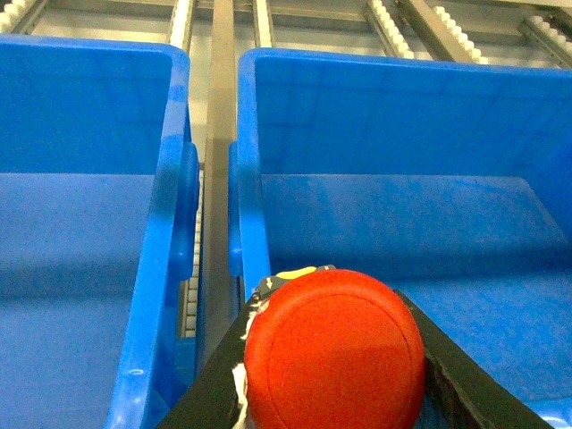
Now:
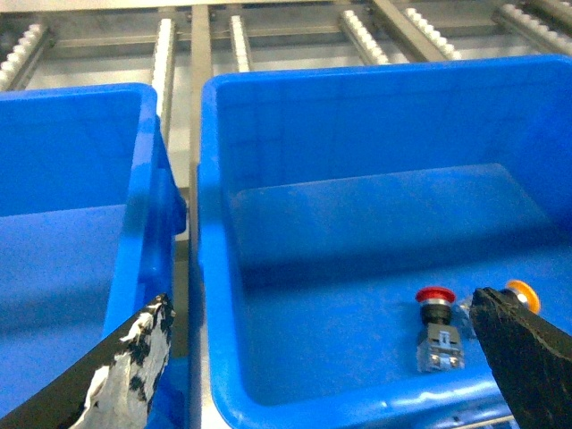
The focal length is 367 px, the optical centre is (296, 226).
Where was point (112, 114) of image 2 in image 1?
[136, 76]
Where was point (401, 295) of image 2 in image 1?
[418, 303]
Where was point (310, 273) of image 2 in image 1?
hidden
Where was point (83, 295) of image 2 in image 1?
[83, 268]
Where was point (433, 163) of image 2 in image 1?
[457, 169]
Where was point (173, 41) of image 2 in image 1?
[193, 7]
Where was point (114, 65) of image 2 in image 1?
[126, 25]
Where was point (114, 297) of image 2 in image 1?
[142, 282]
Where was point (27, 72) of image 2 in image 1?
[32, 19]
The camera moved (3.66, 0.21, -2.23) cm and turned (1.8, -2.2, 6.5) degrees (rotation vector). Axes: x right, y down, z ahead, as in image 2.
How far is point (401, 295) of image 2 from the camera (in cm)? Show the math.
Same point in image 1: (418, 303)
Lens distortion: small
Corrected for the turn = (418, 303) rotated by (-1.8, 2.2, -6.5) degrees = (444, 301)
Disparity in x = 444 - 401 = 43 px
Pixels from centre = 444 - 296 = 148 px
Depth = (focal length * move right - pixels from centre * move ahead) / disparity = (367 * 3.66 - 148 * (-2.23)) / 43 = (1343.22 - (-330.04)) / 43 = 1673.26 / 43 = 38.9 cm
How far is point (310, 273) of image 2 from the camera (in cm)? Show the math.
Same point in image 1: hidden, so can't triangulate
Depth by eye ~ 40.9 cm
